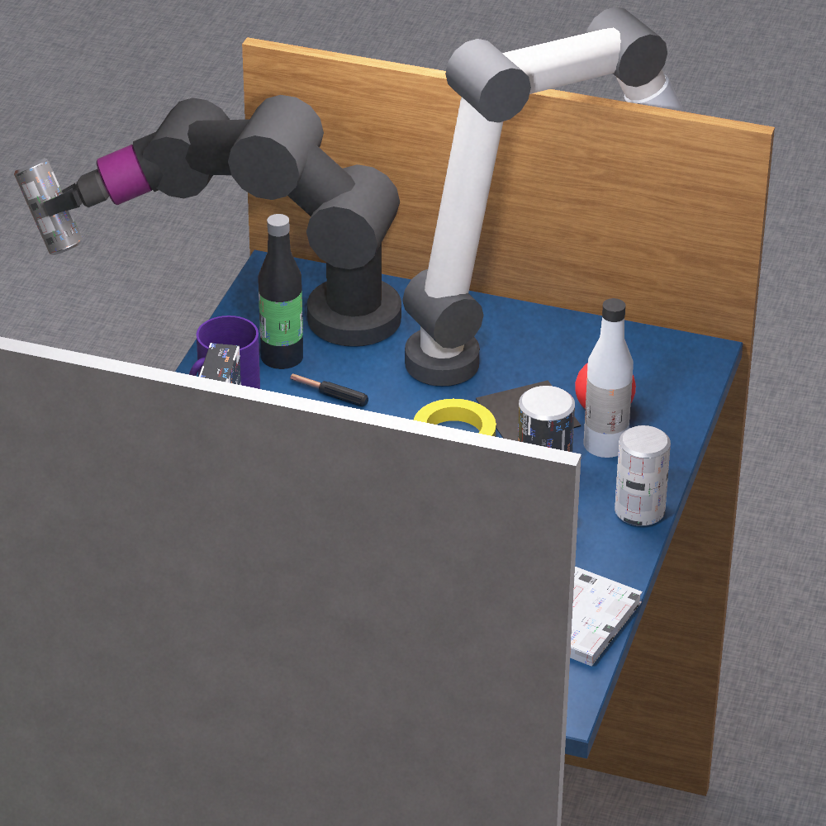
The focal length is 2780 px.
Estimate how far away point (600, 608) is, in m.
3.474
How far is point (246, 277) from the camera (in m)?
4.071
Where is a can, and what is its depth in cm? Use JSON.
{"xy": [547, 418], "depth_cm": 363.3}
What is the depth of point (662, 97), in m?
3.834
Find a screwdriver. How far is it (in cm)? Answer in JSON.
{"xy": [334, 391], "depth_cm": 383.1}
